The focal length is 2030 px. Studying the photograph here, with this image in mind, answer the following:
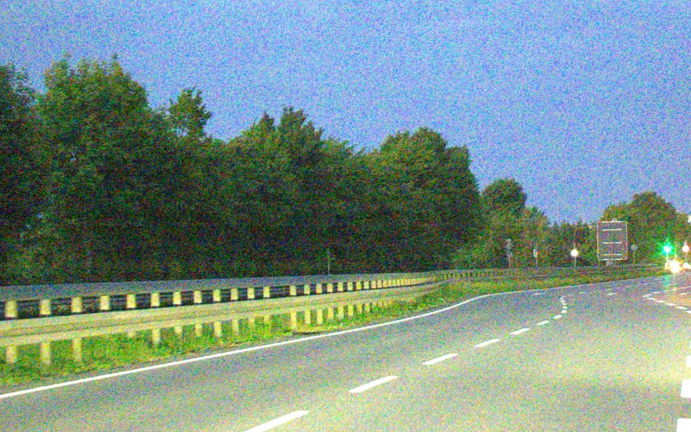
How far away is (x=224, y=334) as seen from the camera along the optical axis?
34.1 meters

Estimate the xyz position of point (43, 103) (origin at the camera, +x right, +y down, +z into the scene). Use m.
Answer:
(-10.46, -3.88, 71.00)

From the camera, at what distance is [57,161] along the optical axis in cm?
7173

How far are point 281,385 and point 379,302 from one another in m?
27.6

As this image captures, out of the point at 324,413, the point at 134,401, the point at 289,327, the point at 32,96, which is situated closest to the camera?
the point at 324,413

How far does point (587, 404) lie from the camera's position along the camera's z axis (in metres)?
20.5

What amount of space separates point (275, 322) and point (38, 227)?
124ft

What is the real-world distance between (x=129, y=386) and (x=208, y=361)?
19.2 feet

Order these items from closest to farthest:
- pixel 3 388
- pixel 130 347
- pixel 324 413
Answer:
pixel 324 413 → pixel 3 388 → pixel 130 347

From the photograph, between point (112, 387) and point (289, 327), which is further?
point (289, 327)

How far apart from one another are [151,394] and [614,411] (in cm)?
528

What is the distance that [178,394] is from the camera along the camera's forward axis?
21.9m

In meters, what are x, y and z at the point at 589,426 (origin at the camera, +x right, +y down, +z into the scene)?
(2.15, 1.84, 17.83)

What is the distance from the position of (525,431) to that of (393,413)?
224 centimetres

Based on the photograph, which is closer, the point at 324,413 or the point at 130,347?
the point at 324,413

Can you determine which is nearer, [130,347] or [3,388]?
[3,388]

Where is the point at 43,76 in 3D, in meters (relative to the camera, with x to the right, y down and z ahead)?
(-10.57, -4.83, 71.87)

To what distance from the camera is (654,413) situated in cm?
1930

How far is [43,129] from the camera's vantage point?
7111 centimetres

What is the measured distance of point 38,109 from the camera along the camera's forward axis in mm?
72268

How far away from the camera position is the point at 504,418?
18558 mm

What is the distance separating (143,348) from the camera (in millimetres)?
29723

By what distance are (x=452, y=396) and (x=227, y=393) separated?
95.4 inches
